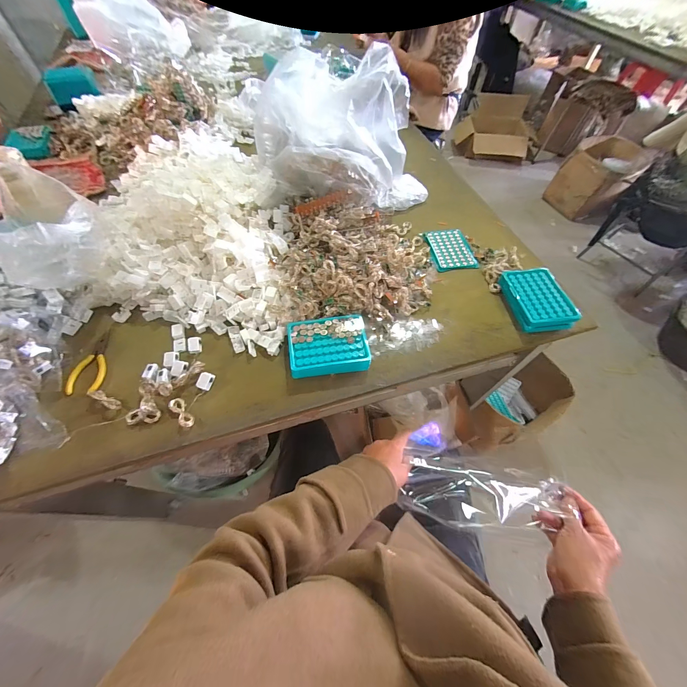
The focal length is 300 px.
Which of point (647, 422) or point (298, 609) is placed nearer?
point (298, 609)

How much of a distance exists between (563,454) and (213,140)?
1.61 m

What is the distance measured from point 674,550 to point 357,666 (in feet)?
4.80

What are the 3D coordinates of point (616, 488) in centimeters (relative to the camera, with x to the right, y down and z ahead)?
(101.7, 54.0, 110.3)

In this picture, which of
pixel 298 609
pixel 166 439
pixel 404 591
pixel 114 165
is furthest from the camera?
pixel 114 165

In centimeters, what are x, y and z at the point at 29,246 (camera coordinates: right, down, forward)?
(-44.5, -13.7, 41.9)

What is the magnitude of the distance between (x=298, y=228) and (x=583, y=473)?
4.458 ft

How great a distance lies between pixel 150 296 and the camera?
542 mm

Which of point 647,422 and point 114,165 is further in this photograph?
point 647,422

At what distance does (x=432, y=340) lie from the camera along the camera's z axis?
21.32 inches

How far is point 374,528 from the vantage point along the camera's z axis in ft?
1.39

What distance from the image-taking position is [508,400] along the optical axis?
107.7cm

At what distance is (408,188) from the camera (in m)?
0.73

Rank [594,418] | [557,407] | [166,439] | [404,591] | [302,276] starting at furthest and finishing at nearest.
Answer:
[594,418] → [557,407] → [302,276] → [166,439] → [404,591]

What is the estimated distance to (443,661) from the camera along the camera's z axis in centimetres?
19.5

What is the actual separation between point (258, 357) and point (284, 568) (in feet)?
1.00

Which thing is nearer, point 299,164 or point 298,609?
point 298,609

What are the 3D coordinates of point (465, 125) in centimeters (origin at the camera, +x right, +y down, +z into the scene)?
(83.9, -150.6, 203.8)

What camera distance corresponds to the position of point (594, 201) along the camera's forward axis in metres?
1.70

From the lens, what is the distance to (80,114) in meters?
0.82

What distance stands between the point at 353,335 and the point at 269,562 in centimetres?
32.2

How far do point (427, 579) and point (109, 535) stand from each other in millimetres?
1153

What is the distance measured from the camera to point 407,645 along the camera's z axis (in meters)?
0.23
